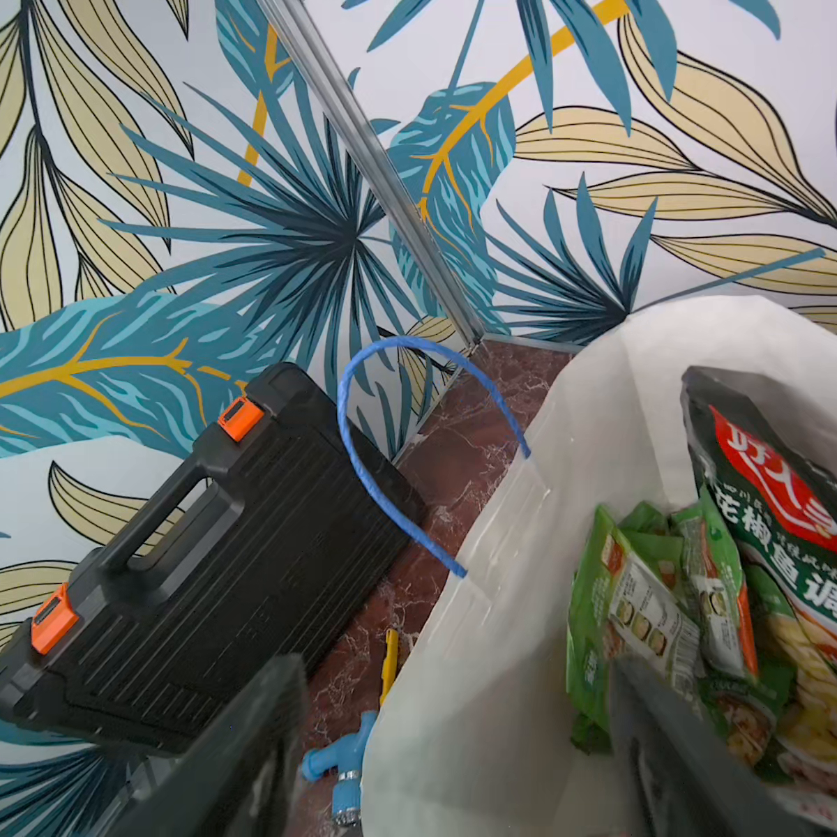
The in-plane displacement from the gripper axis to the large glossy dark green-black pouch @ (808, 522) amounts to 0.193 m to the right and 0.077 m down.
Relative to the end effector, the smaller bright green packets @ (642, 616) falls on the right.
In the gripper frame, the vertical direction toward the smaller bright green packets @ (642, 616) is down.
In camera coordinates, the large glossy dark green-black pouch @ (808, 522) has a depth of 0.256 m.
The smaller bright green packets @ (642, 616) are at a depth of 0.364 m.
